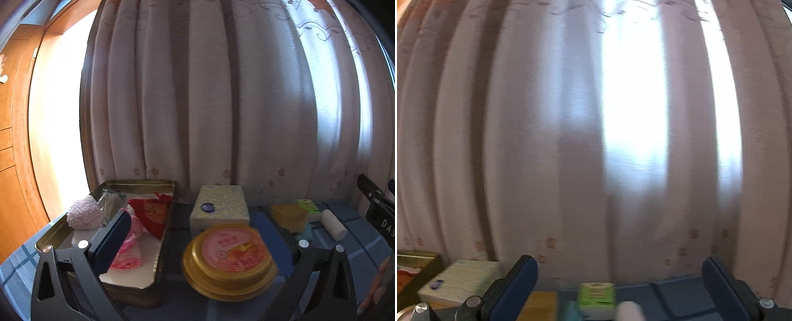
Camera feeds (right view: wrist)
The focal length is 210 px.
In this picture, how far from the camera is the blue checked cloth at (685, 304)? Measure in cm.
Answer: approx. 22.5 centimetres
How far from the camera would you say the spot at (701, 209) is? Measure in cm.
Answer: approx. 30.0 centimetres
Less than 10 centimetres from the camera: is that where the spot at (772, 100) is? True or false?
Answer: false
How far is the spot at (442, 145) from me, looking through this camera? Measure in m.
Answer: approx. 0.284 metres
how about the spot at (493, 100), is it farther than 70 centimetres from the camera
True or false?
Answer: false
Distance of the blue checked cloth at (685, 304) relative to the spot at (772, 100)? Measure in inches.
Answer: approx. 12.1 inches
